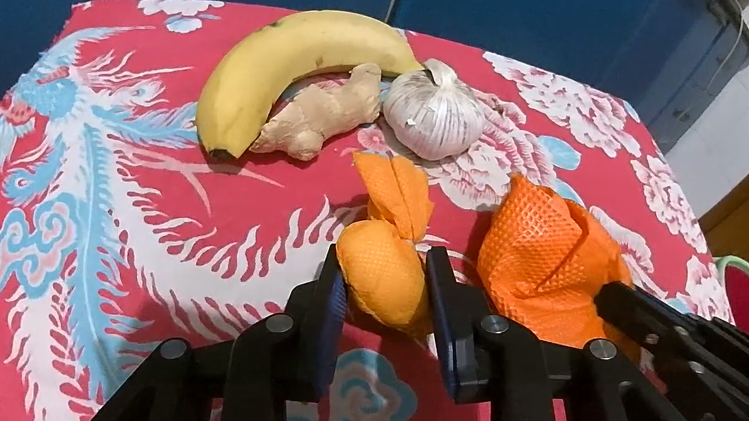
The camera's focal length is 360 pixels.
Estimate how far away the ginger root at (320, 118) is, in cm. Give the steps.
Physical span: about 2.6 cm
Endpoints: (303, 90), (331, 136)
Span in the image = sqrt((331 - 303)^2 + (136 - 90)^2) = 54 px
Depth = focal length * physical span / span in the image = 360 * 2.6 / 54 = 17.3 cm
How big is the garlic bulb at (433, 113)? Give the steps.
Physical span: about 5.0 cm
Endpoints: (409, 73), (458, 154)
Span in the image = sqrt((458 - 409)^2 + (154 - 73)^2) = 95 px
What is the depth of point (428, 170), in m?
0.187
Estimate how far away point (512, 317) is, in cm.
13.0
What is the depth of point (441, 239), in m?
0.162
